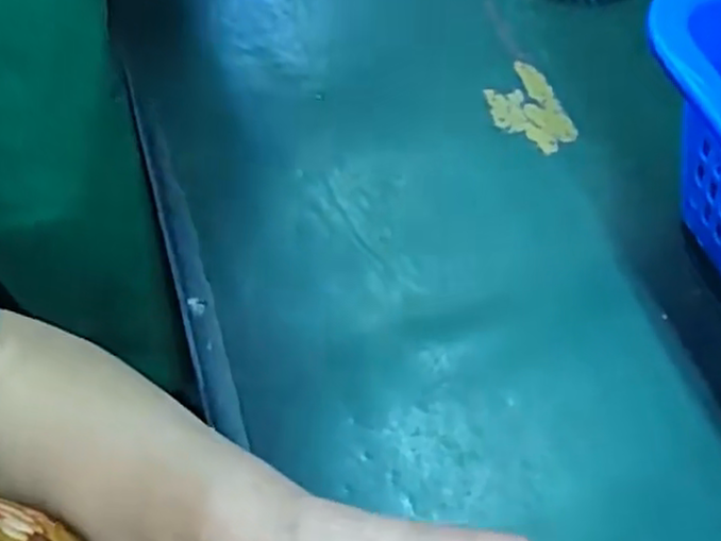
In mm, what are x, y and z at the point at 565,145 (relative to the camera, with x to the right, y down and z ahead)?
(116, -71, 407)

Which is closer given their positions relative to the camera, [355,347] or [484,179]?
[355,347]

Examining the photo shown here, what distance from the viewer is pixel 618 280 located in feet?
1.148

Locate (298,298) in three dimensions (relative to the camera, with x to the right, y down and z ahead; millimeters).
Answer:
(-29, 14, 364)

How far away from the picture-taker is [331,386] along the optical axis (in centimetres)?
33.3

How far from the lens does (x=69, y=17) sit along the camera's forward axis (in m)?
0.461

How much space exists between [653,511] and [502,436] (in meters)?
0.070

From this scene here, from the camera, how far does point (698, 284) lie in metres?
0.348

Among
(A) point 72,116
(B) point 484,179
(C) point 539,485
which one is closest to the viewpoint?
(C) point 539,485

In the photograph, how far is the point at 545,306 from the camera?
34.8cm

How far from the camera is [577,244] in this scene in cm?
36.4

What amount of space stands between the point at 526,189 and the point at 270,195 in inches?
5.40

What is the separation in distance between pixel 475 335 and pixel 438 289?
0.033 meters

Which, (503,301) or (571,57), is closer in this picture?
(503,301)

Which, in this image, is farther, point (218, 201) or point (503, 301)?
point (218, 201)

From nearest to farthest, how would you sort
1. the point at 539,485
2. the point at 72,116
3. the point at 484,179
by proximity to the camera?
the point at 539,485 → the point at 484,179 → the point at 72,116

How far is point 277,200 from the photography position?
39.9cm

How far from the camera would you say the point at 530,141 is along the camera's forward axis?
0.410m

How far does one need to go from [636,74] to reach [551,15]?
0.088 meters

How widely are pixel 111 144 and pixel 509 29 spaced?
0.904ft

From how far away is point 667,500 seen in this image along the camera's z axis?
283 mm

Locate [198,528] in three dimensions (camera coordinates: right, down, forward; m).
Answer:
(-0.049, 0.079, 0.228)

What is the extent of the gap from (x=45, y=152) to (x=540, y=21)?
335 mm
